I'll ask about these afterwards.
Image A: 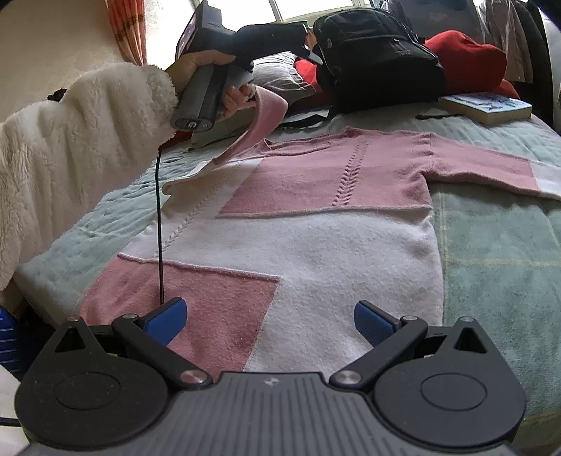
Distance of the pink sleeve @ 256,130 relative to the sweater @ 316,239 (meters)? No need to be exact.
0.25
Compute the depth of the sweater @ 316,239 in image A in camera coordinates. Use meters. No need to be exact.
0.27
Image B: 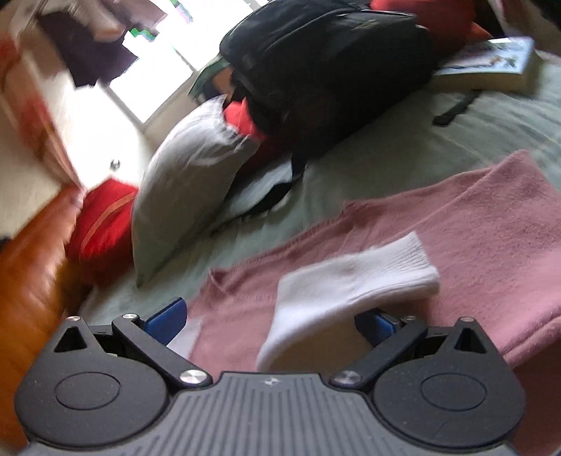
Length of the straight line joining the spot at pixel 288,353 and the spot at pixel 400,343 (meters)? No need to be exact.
0.06
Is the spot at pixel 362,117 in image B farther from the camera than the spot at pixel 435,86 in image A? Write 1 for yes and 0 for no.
0
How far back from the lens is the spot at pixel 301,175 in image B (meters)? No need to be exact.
0.40
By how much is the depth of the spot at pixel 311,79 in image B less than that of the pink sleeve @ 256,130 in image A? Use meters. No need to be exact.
0.12
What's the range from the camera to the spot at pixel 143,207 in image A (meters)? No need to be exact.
0.52
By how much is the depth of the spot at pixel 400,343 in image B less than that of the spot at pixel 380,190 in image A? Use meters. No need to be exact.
0.22
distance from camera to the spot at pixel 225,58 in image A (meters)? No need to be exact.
0.25
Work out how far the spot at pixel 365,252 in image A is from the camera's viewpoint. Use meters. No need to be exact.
0.23
